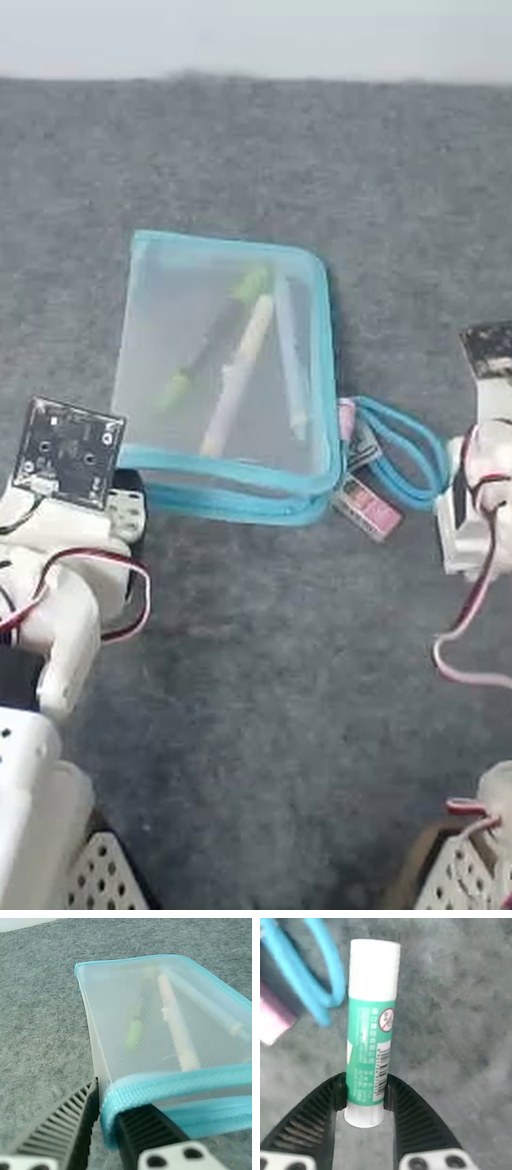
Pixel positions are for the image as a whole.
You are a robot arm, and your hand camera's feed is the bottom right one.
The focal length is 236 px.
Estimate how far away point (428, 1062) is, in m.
0.141
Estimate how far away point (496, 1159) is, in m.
0.162
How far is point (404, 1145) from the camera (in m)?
0.084
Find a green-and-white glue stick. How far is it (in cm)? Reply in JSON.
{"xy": [370, 1023], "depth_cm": 10.2}
